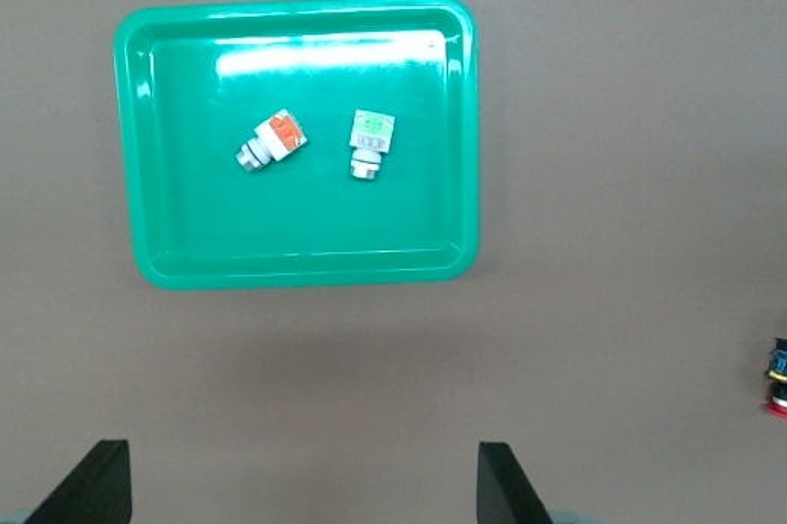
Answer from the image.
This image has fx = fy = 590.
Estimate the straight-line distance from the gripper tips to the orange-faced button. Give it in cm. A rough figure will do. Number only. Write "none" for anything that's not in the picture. 41
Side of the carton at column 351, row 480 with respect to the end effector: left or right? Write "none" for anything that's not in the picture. none
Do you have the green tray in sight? Yes
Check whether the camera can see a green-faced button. Yes
